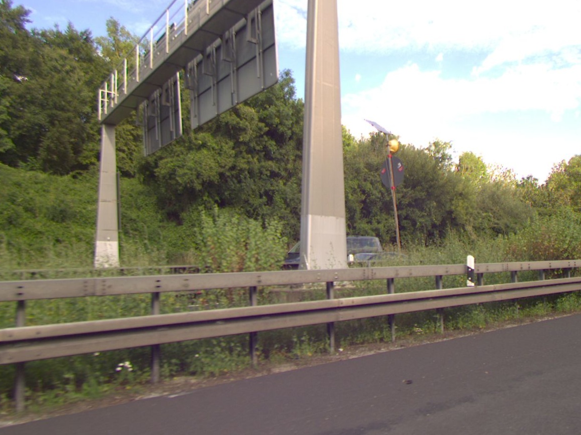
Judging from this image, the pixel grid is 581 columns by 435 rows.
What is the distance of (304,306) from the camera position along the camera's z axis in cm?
654

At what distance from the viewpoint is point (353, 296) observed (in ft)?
23.3

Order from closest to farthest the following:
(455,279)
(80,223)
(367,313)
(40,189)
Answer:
1. (367,313)
2. (455,279)
3. (80,223)
4. (40,189)

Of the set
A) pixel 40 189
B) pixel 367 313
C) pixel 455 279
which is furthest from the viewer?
pixel 40 189

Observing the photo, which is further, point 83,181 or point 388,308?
point 83,181

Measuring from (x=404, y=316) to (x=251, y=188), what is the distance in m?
21.2

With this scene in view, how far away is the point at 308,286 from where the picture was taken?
839 cm

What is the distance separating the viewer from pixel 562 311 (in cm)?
1084

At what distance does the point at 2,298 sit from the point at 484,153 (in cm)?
7647

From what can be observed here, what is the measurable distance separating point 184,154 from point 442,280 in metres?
21.1

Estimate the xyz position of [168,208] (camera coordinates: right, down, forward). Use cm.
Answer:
(-723, -52, 3047)

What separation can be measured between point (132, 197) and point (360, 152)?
56.7 feet

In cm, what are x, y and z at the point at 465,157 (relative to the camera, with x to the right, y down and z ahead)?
(2625, -864, 7275)

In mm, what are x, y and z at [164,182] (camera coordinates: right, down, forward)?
(-6841, -1792, 27889)

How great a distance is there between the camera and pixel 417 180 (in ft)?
121

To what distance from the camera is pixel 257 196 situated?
29.8 m

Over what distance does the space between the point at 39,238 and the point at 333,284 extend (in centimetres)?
2018

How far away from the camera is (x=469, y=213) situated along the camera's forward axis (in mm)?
38678

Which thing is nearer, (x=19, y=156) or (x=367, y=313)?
(x=367, y=313)

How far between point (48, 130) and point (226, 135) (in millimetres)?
15540

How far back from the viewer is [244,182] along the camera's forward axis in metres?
27.8

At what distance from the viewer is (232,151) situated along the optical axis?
2737cm
